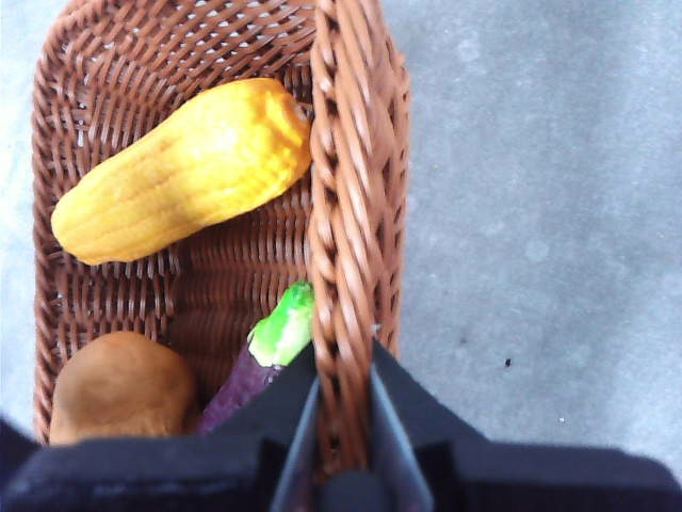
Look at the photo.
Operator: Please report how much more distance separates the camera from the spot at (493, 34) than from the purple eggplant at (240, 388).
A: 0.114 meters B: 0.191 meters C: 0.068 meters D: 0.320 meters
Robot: A: 0.114 meters
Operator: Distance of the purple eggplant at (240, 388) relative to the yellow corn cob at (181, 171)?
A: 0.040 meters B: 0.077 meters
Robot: B: 0.077 meters
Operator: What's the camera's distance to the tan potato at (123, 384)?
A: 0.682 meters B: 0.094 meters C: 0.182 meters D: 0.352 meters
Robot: C: 0.182 meters
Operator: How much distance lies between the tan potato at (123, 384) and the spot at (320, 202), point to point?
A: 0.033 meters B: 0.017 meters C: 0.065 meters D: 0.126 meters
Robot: D: 0.126 meters
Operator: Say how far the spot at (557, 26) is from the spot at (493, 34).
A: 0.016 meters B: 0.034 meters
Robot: B: 0.034 meters
